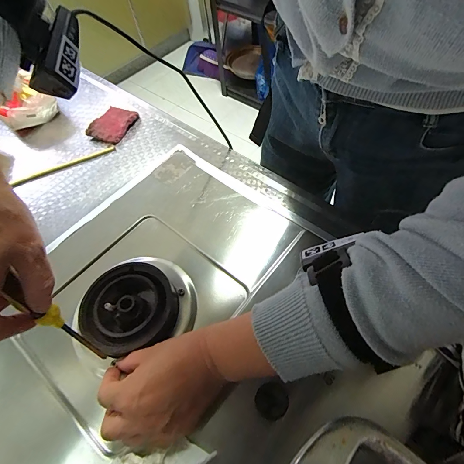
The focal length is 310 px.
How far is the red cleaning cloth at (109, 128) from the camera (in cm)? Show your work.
Edge pixels: (85, 133), (138, 114)
Real size: about 10.2 cm
Size in the image = sqrt((138 - 85)^2 + (133 - 114)^2) = 56 px
Distance from the camera = focal length * real size / size in the image = 310 * 10.2 / 56 = 56.5 cm
